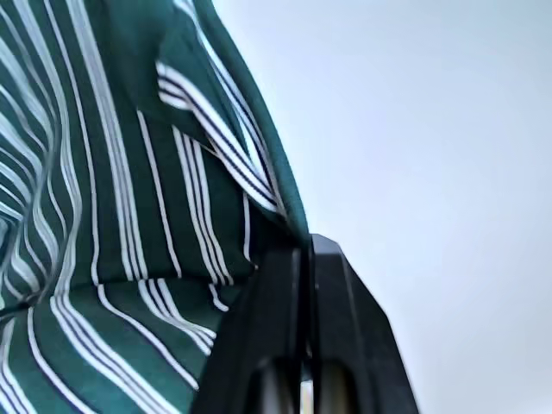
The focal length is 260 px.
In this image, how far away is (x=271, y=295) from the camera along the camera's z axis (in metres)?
0.06

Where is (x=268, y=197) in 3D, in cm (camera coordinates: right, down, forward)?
(-0.5, -0.8, 8.6)

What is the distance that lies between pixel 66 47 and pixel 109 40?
0.117ft

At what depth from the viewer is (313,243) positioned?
0.08m

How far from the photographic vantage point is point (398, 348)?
2.29 inches

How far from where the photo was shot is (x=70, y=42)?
13.3cm

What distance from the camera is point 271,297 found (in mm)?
63

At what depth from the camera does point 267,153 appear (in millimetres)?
83

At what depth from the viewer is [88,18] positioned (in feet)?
0.41

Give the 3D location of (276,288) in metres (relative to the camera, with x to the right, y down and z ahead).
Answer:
(-0.002, 0.017, 0.065)

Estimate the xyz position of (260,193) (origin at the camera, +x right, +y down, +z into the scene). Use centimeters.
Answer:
(-0.8, -0.9, 8.6)

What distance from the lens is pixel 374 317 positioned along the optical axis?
2.40 inches

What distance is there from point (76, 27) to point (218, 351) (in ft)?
0.56

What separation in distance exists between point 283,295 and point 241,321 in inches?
0.45

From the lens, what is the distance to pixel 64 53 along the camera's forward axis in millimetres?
137
